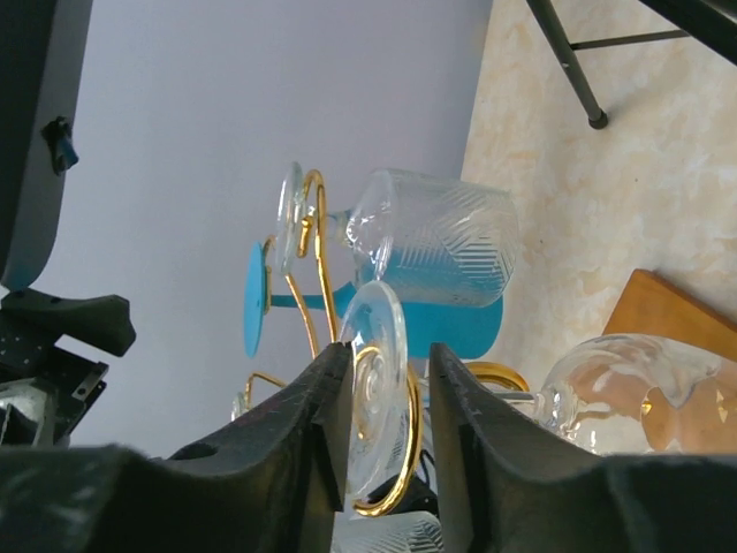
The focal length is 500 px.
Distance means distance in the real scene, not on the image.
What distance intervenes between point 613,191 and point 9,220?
49.3 centimetres

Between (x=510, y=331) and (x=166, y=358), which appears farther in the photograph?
(x=166, y=358)

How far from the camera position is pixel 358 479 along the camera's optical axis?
0.504 feet

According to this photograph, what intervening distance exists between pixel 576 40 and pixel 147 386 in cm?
74.6

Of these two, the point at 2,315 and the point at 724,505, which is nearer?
the point at 724,505

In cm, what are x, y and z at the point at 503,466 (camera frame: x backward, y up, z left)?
(-6.0, -2.3, -1.7)

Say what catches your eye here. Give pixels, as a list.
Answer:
- clear wine glass (377, 347)

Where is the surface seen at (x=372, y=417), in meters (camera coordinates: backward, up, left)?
(-0.159, -0.045, -0.001)

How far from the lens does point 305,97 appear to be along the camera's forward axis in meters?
0.749

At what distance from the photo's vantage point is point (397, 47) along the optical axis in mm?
776

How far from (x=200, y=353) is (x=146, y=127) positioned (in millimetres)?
333

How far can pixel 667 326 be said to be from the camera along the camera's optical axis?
396mm

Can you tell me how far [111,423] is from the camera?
758 mm

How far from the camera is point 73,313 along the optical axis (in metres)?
0.397

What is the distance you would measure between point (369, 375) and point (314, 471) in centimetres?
8.9

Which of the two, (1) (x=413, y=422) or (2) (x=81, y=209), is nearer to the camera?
(1) (x=413, y=422)

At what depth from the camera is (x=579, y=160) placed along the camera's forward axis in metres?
0.539

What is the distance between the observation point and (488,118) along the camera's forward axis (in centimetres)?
72.8
